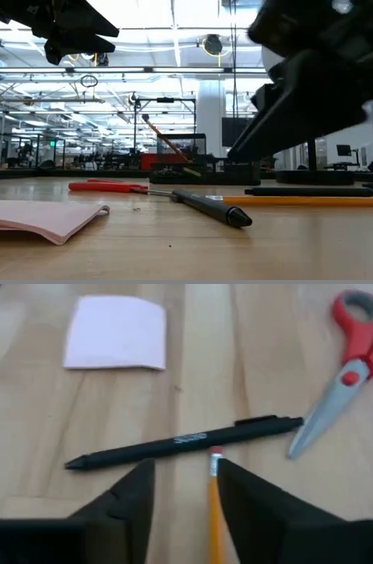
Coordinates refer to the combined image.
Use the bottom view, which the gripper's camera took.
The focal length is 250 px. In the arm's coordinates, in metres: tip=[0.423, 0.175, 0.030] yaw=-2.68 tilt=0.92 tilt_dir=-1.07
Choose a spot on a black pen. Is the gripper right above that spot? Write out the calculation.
Black pen: at (183, 443)
Where the gripper would land: (183, 493)
Offset right in the picture: about 0.001 m
Offset up in the picture: about 0.027 m
Picture right, in the arm's axes = (cos(yaw), sin(yaw)) = (cos(-2.68), sin(-2.68)) = (-0.895, -0.445)
Picture up, in the arm's axes = (-sin(yaw), cos(yaw)) = (0.445, -0.895)
Move = offset right * picture right + offset up * picture up = 0.001 * (-0.895, -0.445) + 0.027 * (0.445, -0.895) = (0.011, -0.025) m
Target = tip + move = (0.423, 0.175) + (0.011, -0.025) = (0.434, 0.150) m
Length of the move = sqrt(0.011^2 + (-0.025)^2) = 0.027 m
Lined up (within 0.02 m)? 0.027 >= 0.02, so no
